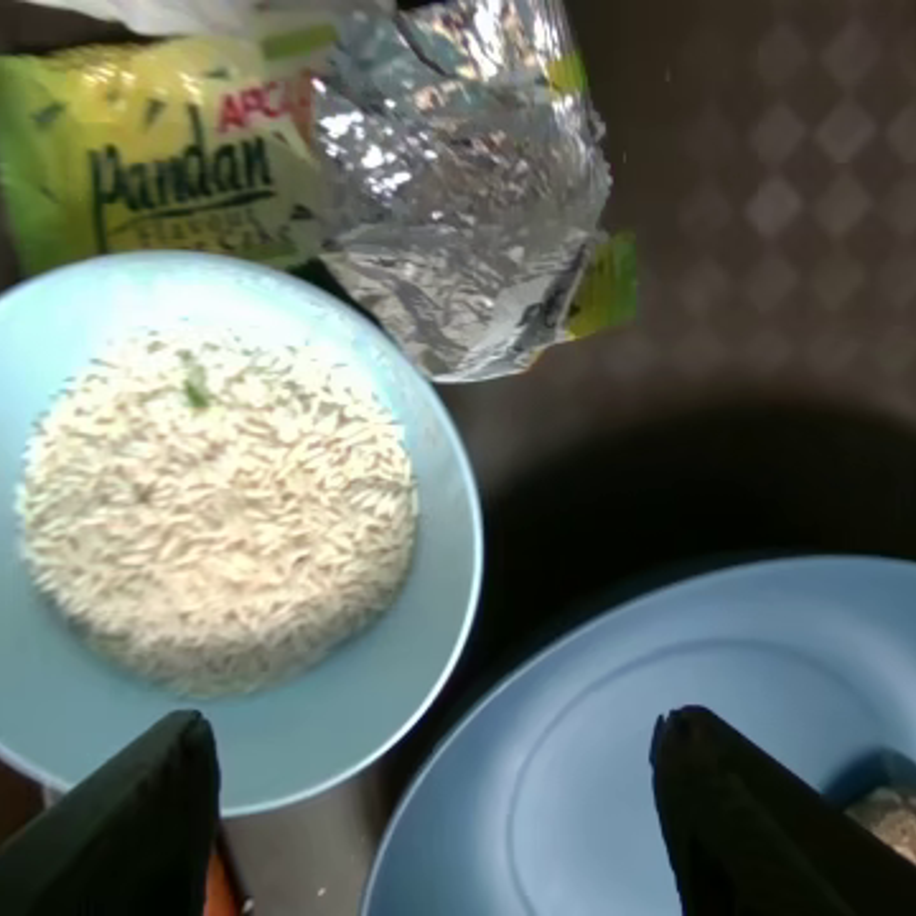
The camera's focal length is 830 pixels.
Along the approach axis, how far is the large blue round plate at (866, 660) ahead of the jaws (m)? 0.105m from the fingertips.
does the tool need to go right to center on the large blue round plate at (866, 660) Yes.
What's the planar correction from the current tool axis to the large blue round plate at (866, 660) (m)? Move 0.116m right and 0.074m down.
